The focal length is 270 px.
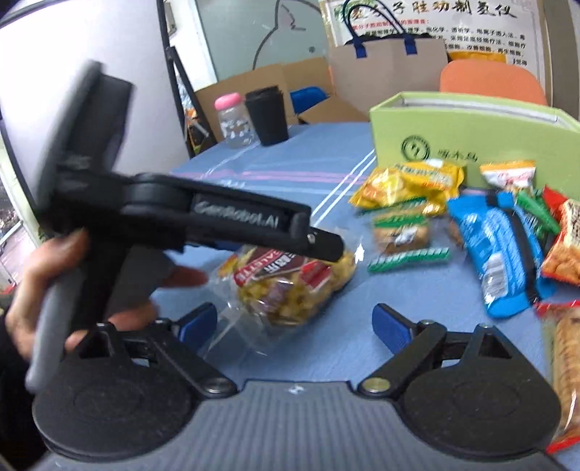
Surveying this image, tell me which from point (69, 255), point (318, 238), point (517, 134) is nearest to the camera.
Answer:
point (69, 255)

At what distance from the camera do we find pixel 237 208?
0.108m

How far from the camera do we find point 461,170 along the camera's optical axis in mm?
240

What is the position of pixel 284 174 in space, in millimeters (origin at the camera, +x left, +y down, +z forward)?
(23, -106, 406)

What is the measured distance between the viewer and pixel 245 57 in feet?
4.145

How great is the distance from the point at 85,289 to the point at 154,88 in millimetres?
847

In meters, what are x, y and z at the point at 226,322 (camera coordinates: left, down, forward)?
(0.056, 0.061, 0.195)

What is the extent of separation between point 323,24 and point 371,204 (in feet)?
3.942

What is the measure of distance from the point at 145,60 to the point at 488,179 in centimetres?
92.8

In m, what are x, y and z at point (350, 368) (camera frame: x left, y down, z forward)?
(-0.030, 0.074, 0.146)

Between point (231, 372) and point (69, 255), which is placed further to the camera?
point (231, 372)

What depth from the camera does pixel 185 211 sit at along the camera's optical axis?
0.099 m

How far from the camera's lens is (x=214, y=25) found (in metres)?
1.184

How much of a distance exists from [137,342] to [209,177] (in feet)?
1.500

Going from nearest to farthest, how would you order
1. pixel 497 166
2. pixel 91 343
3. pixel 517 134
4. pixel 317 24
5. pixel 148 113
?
pixel 91 343
pixel 517 134
pixel 497 166
pixel 148 113
pixel 317 24

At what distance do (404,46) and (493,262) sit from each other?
34.47 inches

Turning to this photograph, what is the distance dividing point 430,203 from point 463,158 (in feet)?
0.284

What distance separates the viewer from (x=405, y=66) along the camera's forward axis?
71.0 centimetres

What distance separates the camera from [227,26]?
3.815ft

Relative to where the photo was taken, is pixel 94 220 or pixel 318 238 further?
pixel 318 238

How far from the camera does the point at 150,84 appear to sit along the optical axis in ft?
2.146

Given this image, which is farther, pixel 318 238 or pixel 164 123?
pixel 164 123

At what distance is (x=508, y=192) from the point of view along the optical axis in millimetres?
172
